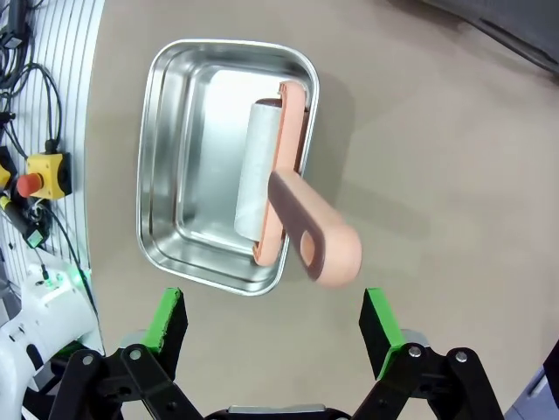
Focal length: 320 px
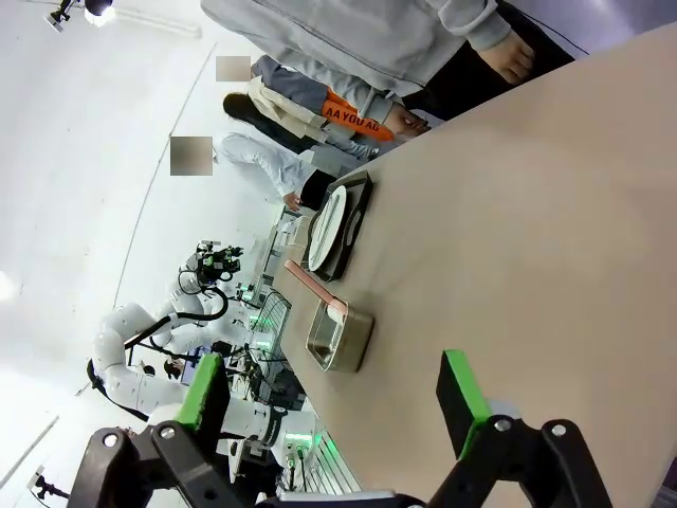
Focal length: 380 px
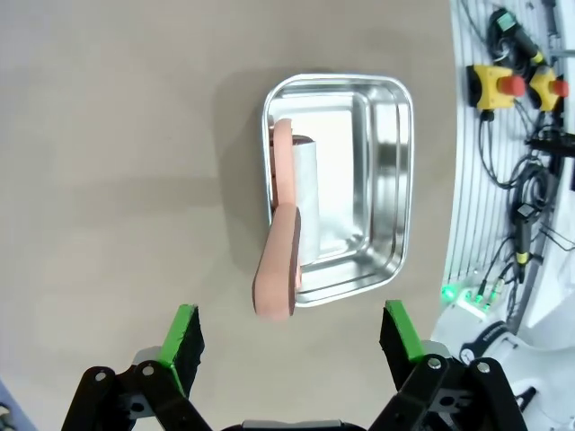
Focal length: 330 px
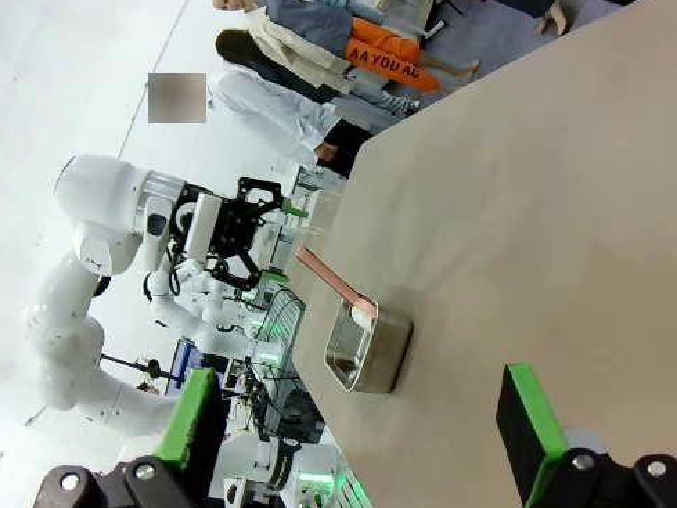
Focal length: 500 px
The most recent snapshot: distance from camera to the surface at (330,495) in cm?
104.2 centimetres
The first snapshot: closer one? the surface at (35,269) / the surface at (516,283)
the surface at (516,283)
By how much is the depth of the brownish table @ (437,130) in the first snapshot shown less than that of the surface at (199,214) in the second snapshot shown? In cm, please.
381.6 centimetres
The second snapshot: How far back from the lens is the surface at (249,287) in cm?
432.7 centimetres
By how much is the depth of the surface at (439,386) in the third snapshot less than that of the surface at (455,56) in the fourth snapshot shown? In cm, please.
338.6 centimetres
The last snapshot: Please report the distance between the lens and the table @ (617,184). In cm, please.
35.9 centimetres
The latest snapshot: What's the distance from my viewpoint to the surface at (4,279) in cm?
378.1 centimetres
